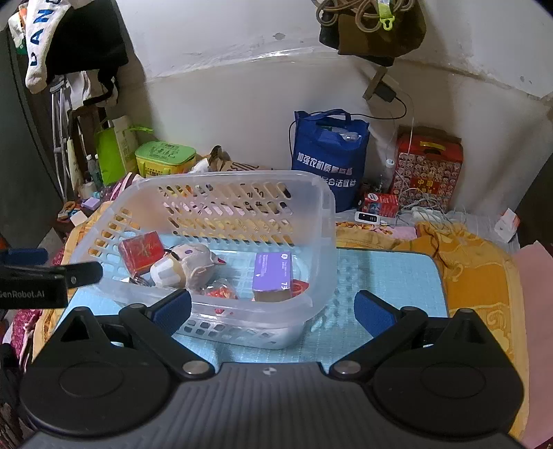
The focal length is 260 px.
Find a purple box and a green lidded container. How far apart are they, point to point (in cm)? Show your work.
Purple box: at (272, 271), depth ≈ 26.1 cm
Green lidded container: at (164, 160), depth ≈ 98.9 cm
Offset across the image ≈ 56.6 cm
Depth offset = 98.9 - 26.1 = 72.8 cm
Distance = √(offset across the image² + depth offset²) = √(56.6² + 72.8²) = 92.2 cm
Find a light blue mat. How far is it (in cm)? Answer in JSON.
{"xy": [387, 276], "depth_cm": 32.8}
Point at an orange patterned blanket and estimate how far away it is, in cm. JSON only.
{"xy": [477, 262], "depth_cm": 53.8}
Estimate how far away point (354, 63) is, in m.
0.689
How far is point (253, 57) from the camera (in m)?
0.760
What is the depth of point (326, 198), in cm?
26.2
